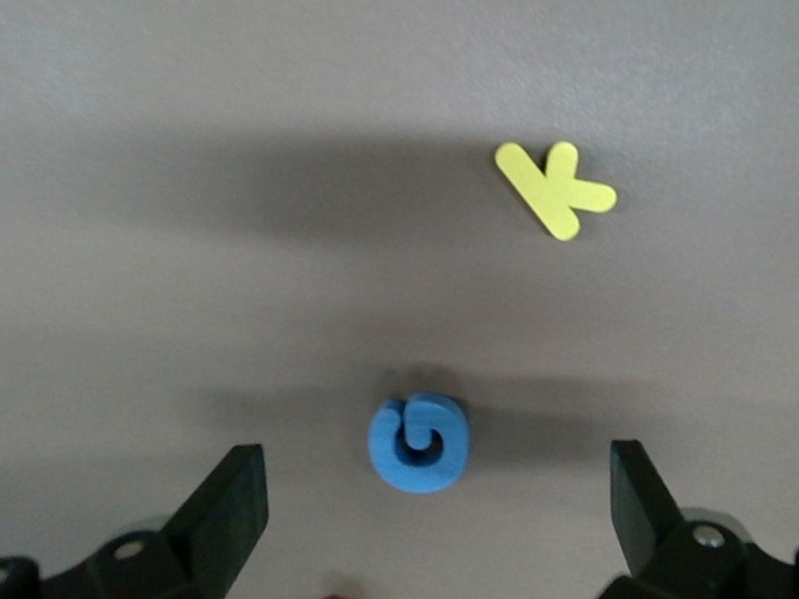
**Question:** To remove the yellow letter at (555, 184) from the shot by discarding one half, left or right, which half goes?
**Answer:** right

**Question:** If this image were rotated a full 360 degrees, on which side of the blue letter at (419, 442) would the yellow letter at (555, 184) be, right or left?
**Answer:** right

